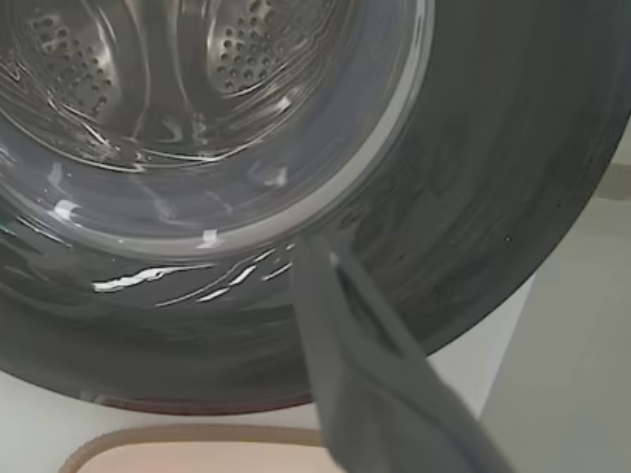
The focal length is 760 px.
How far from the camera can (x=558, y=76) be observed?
468 mm

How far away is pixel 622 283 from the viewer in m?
1.29

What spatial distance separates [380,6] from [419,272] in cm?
17.2

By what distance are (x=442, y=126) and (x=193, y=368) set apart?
0.23 metres

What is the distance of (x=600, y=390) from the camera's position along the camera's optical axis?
3.407 feet

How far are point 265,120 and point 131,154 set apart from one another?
0.10m

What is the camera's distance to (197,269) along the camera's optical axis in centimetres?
52.0

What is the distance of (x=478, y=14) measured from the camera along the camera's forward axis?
0.46 meters

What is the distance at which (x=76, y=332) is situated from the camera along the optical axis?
0.51 metres

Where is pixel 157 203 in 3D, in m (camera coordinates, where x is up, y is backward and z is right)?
(0.021, -0.532, -0.111)

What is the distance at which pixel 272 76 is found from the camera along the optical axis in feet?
1.71

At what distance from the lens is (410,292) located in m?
0.52

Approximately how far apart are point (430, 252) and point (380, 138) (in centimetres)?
8.0

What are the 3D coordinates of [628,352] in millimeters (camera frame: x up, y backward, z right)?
(-153, -1123, 404)

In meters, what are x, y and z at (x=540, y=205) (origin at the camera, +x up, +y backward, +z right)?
(0.019, -0.496, 0.132)

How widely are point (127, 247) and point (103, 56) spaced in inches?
5.27

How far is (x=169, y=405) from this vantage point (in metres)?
0.53
